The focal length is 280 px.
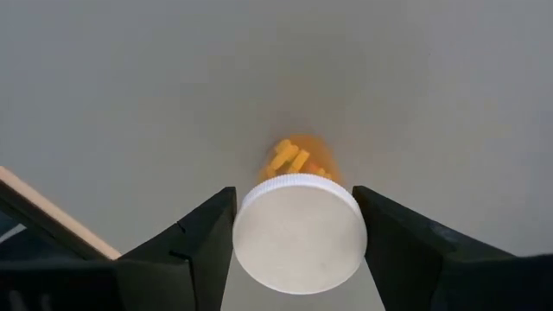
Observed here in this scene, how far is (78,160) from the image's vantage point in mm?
170

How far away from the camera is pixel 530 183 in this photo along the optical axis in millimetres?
152

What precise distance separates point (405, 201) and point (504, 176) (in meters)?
0.053

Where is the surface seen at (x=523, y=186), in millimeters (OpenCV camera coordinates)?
(137, 18, 153)

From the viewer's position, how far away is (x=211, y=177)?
6.57 inches

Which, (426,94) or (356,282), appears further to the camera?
(356,282)

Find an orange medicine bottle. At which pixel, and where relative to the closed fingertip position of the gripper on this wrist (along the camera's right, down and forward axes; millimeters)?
(301,226), offset (-2, 5, -21)

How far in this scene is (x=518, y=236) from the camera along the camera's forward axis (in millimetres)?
164

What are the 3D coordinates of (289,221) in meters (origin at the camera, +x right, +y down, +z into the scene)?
(0.005, 0.022, 0.088)

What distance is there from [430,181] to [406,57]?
70 mm

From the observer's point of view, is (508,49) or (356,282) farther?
(356,282)

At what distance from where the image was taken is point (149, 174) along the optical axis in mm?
169

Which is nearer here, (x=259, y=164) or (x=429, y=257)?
(x=429, y=257)

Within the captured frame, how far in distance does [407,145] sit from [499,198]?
0.063 metres

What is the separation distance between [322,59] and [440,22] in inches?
2.18

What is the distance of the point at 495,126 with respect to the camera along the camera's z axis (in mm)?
143

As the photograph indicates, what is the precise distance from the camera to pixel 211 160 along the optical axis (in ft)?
0.534

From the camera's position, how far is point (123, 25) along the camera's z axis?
14.0 centimetres
